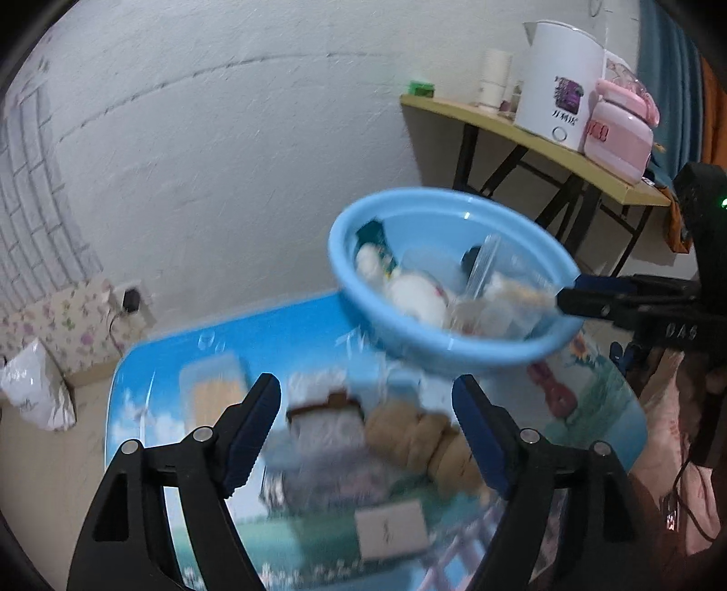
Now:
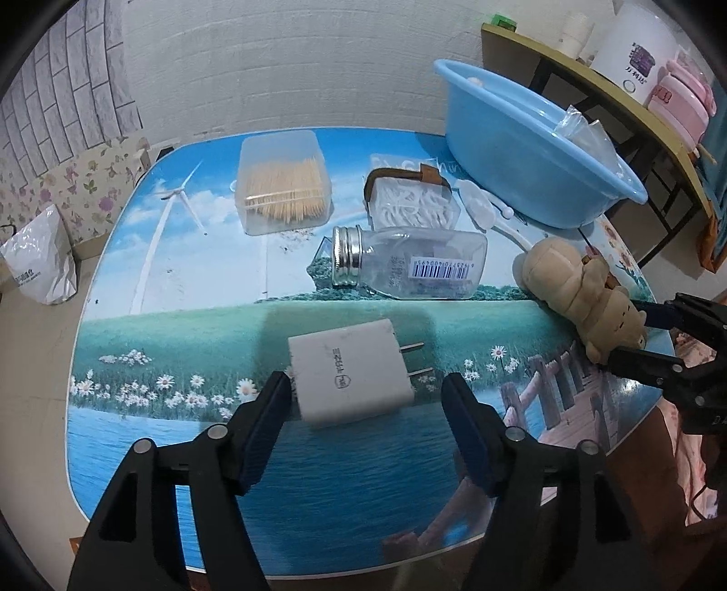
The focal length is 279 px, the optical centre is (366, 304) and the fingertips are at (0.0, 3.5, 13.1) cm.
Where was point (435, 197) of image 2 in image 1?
[345, 423]
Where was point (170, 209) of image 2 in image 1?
[144, 431]
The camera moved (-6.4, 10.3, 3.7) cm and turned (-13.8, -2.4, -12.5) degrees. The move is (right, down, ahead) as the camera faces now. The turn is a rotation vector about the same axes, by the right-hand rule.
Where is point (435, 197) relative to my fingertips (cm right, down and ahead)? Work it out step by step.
Match in image 1: (345, 423)
Lens distortion: too large to triangulate
Depth ≈ 16.6 cm
Right of the camera ≈ 4.4 cm
Down from the camera ≈ -6.8 cm
Offset = (right, down, depth) − fingertips = (4.4, -6.8, 16.6) − (0.0, 3.5, 13.1) = (4.4, -10.3, 3.5) cm
Between the fingers? no
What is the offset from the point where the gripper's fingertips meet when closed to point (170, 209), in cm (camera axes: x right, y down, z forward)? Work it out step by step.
Match in image 1: (144, 431)
Lens distortion: too large to triangulate
Depth ≈ 17.4 cm
Right of the camera ≈ -15.7 cm
Down from the camera ≈ -7.6 cm
Offset = (right, down, depth) − fingertips = (-15.7, -7.6, 17.4) − (0.0, 3.5, 13.1) = (-15.7, -11.1, 4.3) cm
Between the fingers? no
